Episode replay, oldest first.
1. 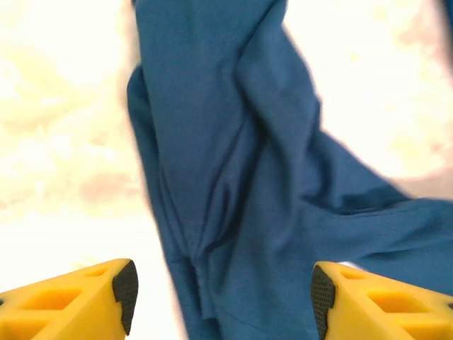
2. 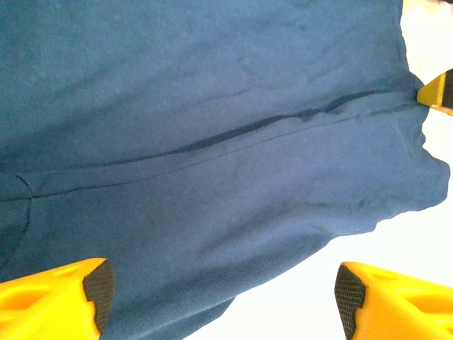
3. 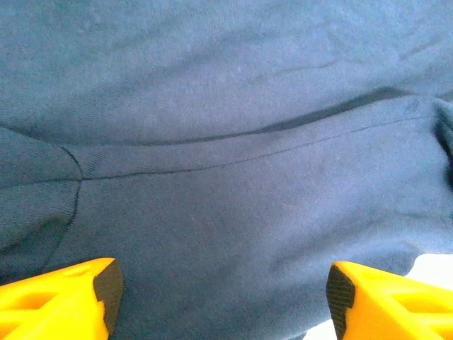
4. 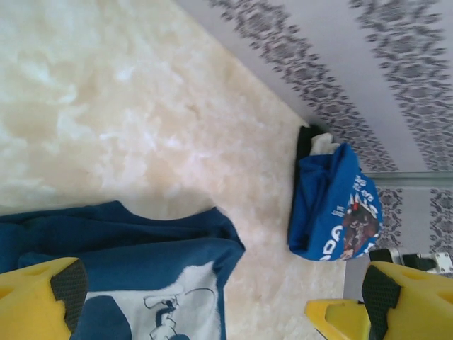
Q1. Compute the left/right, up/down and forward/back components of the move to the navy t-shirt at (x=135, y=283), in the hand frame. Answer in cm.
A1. 7.6 centimeters left, 11.7 centimeters down, 10.1 centimeters forward

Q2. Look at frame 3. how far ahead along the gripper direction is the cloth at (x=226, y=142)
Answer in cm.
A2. 5.1 centimeters

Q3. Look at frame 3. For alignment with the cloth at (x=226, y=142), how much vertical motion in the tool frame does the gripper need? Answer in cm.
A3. 2.8 centimeters up

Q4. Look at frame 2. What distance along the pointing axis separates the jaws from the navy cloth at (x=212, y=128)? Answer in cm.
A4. 11.1 centimeters

